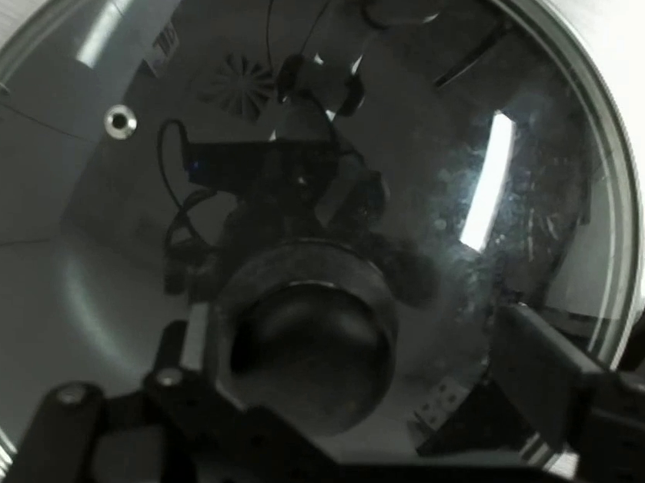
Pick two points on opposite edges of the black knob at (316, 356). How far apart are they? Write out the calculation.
Physical size ≈ 4.2 cm
Opposite edges: (239, 319), (384, 389)
Apparent size = √((384 - 239)² + (389 - 319)²) = 161 px
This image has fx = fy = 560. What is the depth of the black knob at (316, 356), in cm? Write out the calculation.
Depth = focal length × physical size / apparent size = 560 × 4.2 / 161 = 14.6 cm
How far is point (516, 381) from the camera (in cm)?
15.0
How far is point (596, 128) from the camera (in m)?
0.178
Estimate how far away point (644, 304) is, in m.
0.208
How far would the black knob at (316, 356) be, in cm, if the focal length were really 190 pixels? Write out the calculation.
Depth = focal length × physical size / apparent size = 190 × 4.2 / 161 = 5.0 cm
